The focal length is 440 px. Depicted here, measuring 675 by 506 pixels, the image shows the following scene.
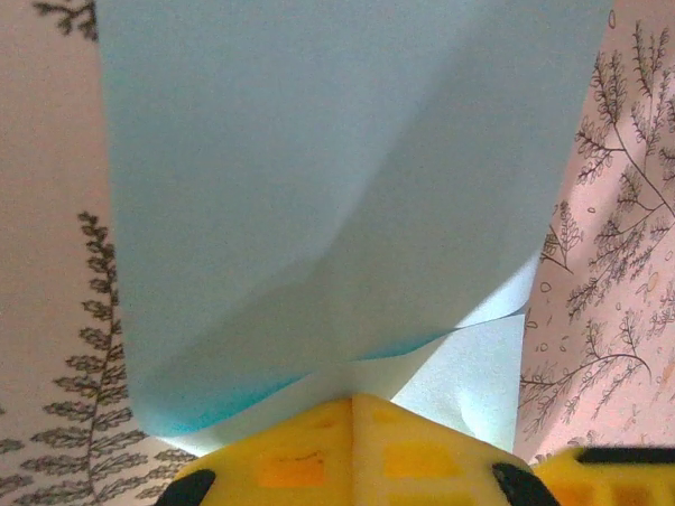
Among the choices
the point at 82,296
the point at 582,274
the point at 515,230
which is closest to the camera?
the point at 82,296

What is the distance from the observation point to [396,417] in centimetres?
7.9

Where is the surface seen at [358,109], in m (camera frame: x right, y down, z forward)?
(0.003, -0.023, 0.071)

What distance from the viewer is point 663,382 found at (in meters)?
0.24

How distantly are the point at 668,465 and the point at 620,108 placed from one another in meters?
0.09

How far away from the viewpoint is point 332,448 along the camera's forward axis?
0.07 metres

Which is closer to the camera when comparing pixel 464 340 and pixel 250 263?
pixel 250 263

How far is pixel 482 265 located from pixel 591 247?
0.06m

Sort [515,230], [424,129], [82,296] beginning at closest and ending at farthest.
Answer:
[82,296] < [424,129] < [515,230]

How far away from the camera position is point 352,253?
0.08 metres

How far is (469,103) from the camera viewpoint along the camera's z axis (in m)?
0.09

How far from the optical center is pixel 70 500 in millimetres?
64

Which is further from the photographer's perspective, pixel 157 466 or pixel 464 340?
pixel 464 340

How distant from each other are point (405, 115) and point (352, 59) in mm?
14

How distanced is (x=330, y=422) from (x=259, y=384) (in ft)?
0.05

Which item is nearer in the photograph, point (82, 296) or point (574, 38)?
point (82, 296)

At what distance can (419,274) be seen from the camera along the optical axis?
91mm

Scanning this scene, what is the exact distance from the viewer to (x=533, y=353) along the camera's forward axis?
13.5 cm

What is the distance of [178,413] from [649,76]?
0.15 meters

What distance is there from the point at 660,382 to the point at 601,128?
0.19 meters

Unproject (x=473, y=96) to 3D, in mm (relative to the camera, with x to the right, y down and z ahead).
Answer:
(27, -31, 86)

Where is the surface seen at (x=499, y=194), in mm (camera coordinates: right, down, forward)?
(37, -13, 99)

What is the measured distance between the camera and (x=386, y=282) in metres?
0.09
